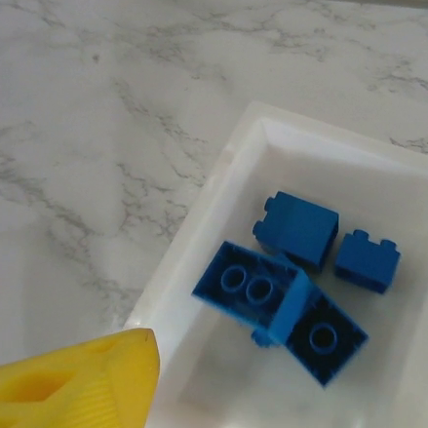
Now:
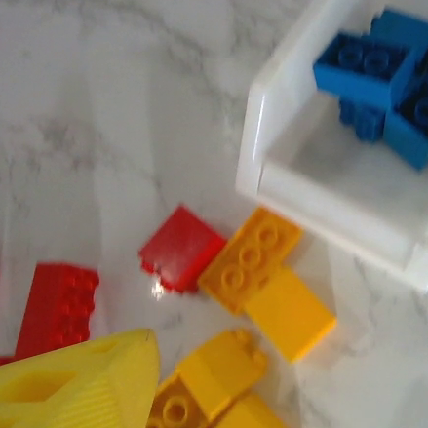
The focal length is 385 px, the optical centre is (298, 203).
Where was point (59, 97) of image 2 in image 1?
out of view
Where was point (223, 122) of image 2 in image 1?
[112, 323]
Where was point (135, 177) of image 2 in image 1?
hidden
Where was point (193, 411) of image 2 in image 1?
out of view
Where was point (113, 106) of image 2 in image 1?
out of view
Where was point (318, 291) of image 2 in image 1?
out of view
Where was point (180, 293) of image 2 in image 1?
out of view
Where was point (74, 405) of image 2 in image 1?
on the gripper
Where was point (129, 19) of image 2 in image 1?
[4, 192]
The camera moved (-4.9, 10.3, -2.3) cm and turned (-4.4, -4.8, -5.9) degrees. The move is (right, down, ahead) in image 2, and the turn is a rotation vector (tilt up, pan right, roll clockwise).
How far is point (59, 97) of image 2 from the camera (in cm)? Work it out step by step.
Same point in image 1: out of view, so can't triangulate
Depth by eye ≈ 30.3 cm
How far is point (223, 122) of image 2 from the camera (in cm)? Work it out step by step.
Same point in image 1: (112, 323)
Lens distortion: small
With the camera's turn undone = (112, 323) rotated by (4.4, 4.8, 5.9) degrees = (144, 271)
Disparity in y = 271 − 122 = 149 px
Pixels from centre = 271 − 203 = 68 px
Depth = (focal length × move down − pixels from centre × move ahead) / disparity = (385 × 10.3 − 68 × (-2.3)) / 149 = (3965.5 − (-156.4)) / 149 = 4121.9 / 149 = 27.7 cm
